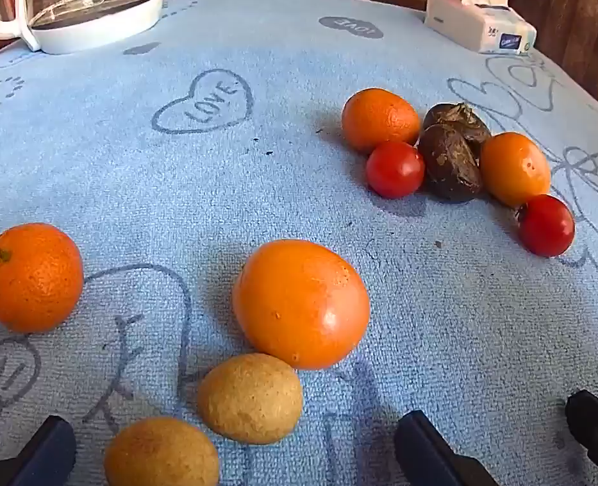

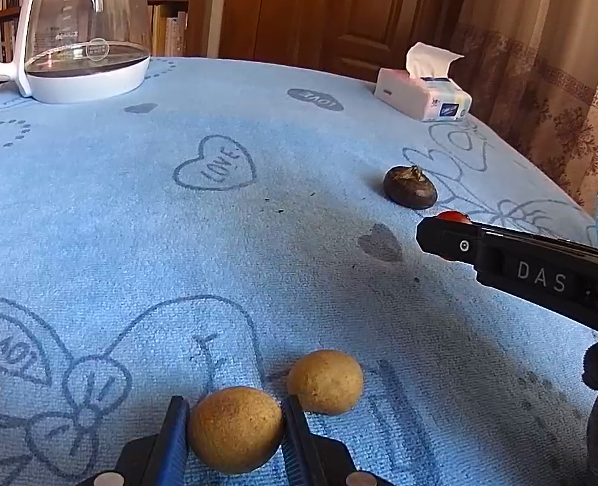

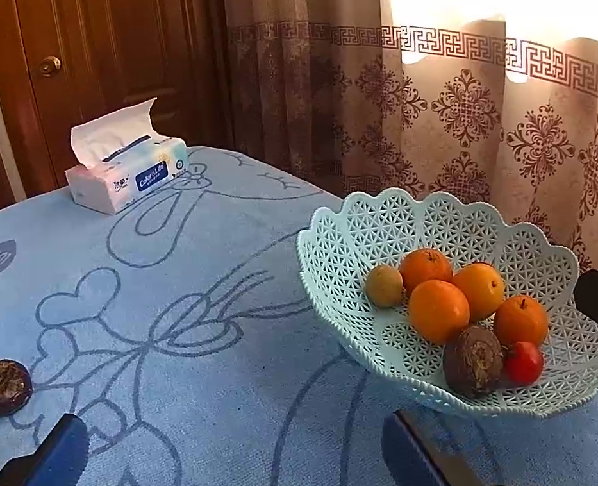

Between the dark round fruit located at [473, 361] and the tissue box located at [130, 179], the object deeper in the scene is the tissue box.
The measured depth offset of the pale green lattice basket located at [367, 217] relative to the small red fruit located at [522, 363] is 10.3cm.
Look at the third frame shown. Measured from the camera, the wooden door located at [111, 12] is 104.0cm away.
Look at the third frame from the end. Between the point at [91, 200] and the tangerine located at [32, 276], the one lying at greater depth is the point at [91, 200].
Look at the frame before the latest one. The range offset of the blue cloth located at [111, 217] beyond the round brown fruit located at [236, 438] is 11.1cm.
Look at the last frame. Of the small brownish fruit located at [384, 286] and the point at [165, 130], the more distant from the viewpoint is the point at [165, 130].
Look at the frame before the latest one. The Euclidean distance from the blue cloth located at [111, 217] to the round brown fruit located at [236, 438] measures 15.8cm.
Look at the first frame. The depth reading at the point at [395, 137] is 18.5cm.
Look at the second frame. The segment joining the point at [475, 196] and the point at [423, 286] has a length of 17.3cm.
